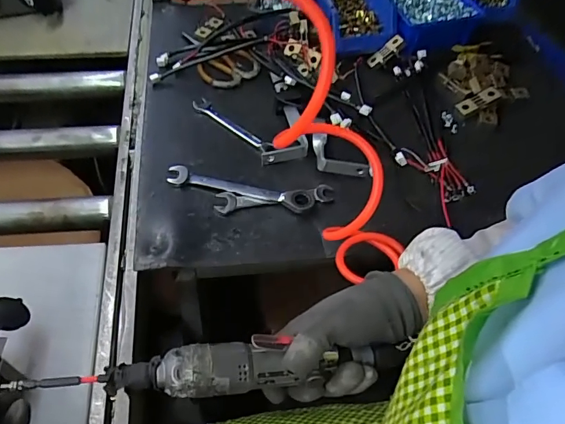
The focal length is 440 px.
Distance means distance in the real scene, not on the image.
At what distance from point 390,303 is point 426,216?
0.24m

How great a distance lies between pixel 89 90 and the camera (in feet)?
2.53

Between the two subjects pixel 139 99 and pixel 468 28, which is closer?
pixel 139 99

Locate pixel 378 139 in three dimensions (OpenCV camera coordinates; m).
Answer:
(0.131, -0.100, 0.645)

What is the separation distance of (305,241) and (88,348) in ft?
0.93

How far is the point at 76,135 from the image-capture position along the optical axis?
660 mm

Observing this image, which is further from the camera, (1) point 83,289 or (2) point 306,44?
(2) point 306,44

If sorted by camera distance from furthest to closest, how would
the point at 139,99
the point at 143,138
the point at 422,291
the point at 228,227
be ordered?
the point at 139,99 → the point at 143,138 → the point at 228,227 → the point at 422,291

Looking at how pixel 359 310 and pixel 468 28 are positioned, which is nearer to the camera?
pixel 359 310

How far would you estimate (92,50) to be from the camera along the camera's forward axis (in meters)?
0.78

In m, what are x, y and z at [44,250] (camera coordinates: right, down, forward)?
(-0.300, 0.049, 0.521)

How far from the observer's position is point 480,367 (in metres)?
0.26

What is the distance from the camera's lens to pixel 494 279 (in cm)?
28.9

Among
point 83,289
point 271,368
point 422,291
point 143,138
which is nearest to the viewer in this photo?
point 271,368

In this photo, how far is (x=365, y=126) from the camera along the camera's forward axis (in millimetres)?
661

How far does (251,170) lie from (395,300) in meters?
0.30

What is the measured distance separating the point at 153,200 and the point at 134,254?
3.27 inches

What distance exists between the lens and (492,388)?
243 mm

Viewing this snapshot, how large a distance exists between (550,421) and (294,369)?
0.18m

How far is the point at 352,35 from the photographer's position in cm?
78.2

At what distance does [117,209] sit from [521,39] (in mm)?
773

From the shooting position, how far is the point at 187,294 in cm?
61.6

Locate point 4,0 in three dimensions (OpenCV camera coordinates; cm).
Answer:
(-50.8, -38.4, 77.1)
